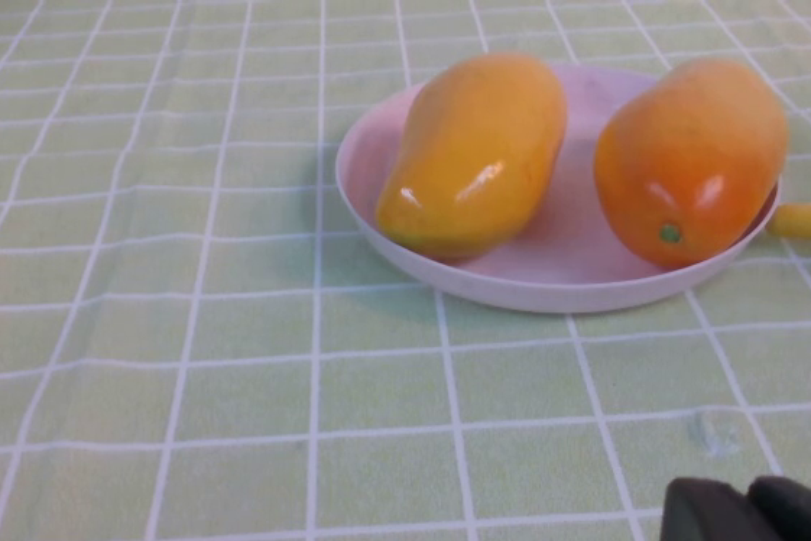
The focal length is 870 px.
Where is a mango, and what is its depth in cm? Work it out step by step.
Position in the image: (483, 130)
Opposite edges: (403, 129), (548, 180)
Size in the image = √((548 − 403)² + (180 − 129)²) = 154 px
Actual size ≈ 6.3 cm
Distance from the camera = focal length × actual size / size in the image = 870 × 6.3 / 154 = 35.6 cm
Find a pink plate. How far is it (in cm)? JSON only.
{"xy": [567, 266], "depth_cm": 35.5}
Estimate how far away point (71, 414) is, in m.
0.306
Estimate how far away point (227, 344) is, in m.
0.331
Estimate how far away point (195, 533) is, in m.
0.267
